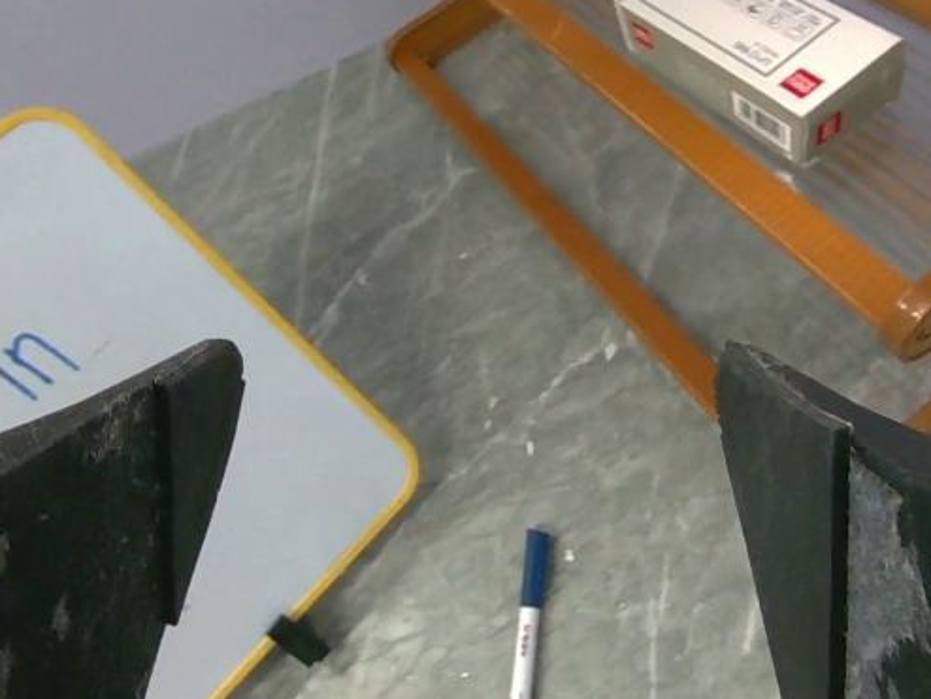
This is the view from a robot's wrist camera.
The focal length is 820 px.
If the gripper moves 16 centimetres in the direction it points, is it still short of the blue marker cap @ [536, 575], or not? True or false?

False

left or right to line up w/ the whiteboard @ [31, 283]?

Left

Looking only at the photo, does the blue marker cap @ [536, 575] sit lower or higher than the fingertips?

Lower

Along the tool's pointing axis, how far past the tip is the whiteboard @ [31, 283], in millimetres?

159 millimetres

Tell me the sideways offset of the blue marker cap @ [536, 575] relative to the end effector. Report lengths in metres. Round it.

Right by 0.02 metres

